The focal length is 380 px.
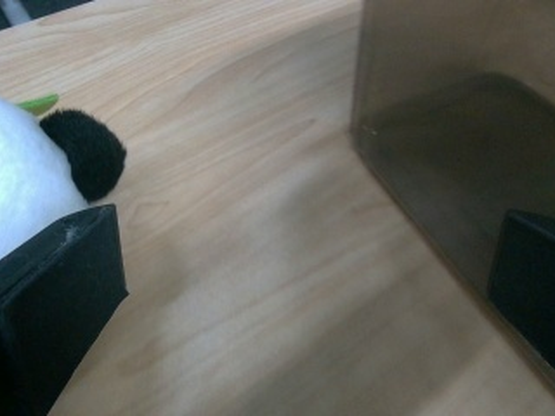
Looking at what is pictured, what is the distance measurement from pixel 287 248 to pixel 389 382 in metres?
0.07

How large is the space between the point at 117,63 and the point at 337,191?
0.16 meters

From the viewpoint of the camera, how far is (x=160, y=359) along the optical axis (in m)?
0.14

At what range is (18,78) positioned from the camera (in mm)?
226

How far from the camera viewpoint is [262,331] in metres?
0.15

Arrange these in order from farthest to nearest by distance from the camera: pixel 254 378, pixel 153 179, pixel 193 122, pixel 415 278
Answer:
pixel 193 122 > pixel 153 179 > pixel 415 278 > pixel 254 378

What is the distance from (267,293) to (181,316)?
0.04 m

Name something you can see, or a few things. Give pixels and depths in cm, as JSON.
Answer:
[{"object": "black ear", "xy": [84, 151], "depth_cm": 11.4}]

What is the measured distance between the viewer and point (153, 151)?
19.5 cm

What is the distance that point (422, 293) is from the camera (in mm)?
156

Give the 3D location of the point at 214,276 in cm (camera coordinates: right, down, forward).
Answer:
(-2.7, 2.9, 15.8)

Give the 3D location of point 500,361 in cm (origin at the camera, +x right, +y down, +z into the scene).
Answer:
(8.4, 5.8, 14.2)

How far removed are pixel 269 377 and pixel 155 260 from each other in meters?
0.07

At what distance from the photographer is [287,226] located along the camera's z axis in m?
0.17

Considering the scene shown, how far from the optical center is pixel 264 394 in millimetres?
134

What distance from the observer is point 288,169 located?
19.0 centimetres

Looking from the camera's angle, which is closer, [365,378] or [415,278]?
[365,378]

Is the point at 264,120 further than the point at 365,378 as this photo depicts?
Yes
